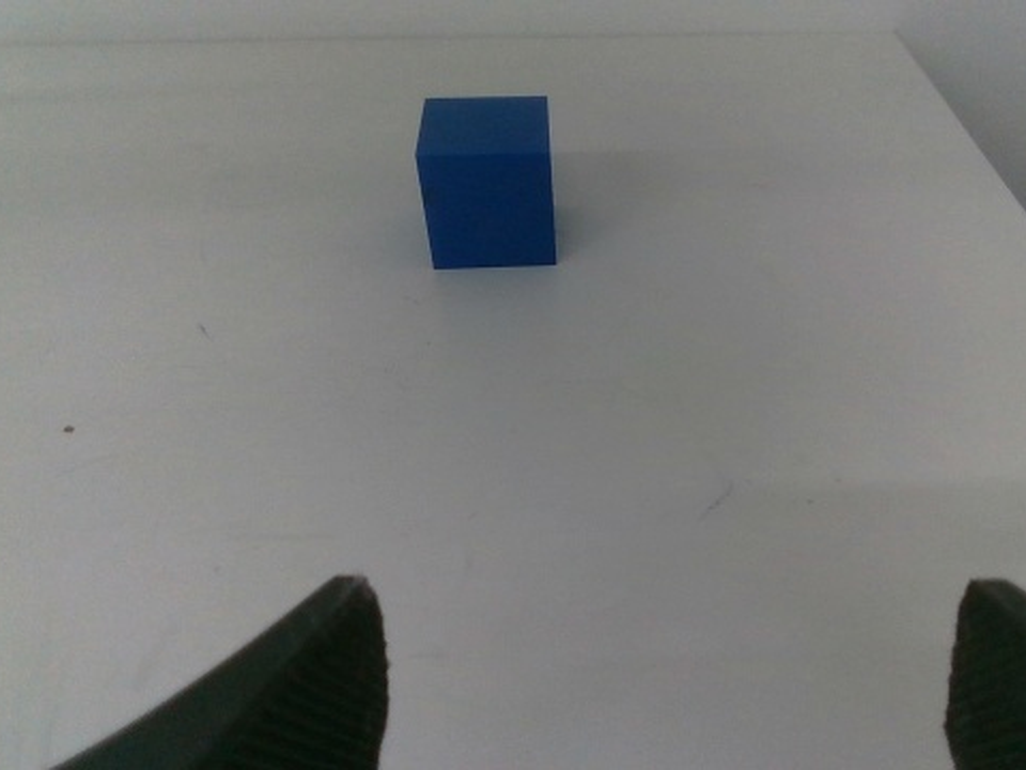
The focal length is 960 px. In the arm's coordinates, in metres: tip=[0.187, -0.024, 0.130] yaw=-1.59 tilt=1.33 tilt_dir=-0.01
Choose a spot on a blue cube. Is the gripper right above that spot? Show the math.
Blue cube: pixel (488, 180)
Where the gripper would land: below the picture
Offset right in the picture ~ -0.059 m
Offset up in the picture ~ 0.269 m
Picture right, in the arm's axes = (cos(yaw), sin(yaw)) = (cos(-1.59), sin(-1.59)) = (-0.019, -1.000)
Picture up, in the arm's axes = (-sin(yaw), cos(yaw)) = (1.000, -0.019)
Move = offset right * picture right + offset up * picture up = -0.059 * (-0.019, -1.000) + 0.269 * (1.000, -0.019) = (0.270, 0.054) m
Target = tip + move = (0.187, -0.024) + (0.270, 0.054) = (0.457, 0.030) m
Distance to move = sqrt(0.270**2 + 0.054**2) = 0.275 m
Lined up (within 0.02 m)? 0.275 >= 0.02, so no
